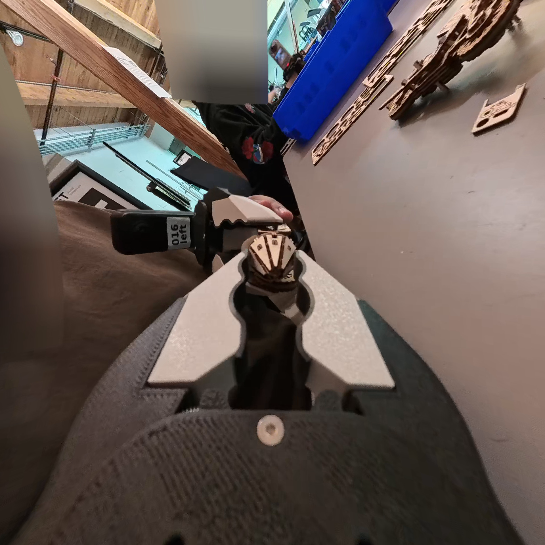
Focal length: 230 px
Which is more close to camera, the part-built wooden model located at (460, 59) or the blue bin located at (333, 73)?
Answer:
The part-built wooden model.
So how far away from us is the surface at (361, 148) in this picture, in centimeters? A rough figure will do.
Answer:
Approximately 31 centimeters.
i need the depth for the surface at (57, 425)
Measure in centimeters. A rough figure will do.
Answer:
The camera is 15 centimeters from the surface at (57, 425).
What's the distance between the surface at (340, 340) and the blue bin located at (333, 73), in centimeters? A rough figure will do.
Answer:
Somewhere around 65 centimeters.
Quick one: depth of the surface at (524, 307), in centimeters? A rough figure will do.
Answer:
10 centimeters or so.
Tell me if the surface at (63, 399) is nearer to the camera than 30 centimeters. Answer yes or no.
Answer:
Yes
